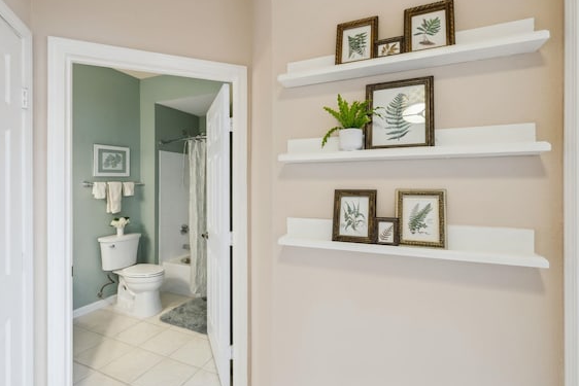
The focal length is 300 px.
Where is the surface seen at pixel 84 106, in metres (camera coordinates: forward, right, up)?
(3.04, -2.17, 0.92)

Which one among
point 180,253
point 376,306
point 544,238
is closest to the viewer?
point 544,238

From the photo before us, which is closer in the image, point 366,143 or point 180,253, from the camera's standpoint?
point 366,143

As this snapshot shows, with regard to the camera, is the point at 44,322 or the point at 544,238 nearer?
the point at 544,238

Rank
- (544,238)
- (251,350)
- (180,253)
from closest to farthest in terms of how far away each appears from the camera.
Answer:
(544,238) < (251,350) < (180,253)

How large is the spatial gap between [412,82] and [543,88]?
0.44m

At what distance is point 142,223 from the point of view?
12.2 ft

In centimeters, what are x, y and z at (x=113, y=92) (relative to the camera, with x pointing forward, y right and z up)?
(337, -205, 118)

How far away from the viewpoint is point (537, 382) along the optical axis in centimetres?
113

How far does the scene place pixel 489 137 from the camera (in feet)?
3.78

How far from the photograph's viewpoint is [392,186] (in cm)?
130

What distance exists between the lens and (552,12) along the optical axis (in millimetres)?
1101

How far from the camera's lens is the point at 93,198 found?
3155mm

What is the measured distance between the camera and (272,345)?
1.53 meters

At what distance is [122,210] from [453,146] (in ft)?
11.7

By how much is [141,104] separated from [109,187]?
3.99 ft

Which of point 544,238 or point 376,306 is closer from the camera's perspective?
point 544,238

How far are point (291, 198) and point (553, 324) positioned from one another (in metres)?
1.11

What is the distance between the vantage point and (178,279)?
12.3ft

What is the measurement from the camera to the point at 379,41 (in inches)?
50.3

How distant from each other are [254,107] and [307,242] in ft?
2.87

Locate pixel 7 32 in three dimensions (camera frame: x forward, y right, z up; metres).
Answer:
(1.18, -1.17, 0.67)

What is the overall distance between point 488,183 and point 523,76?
1.33ft
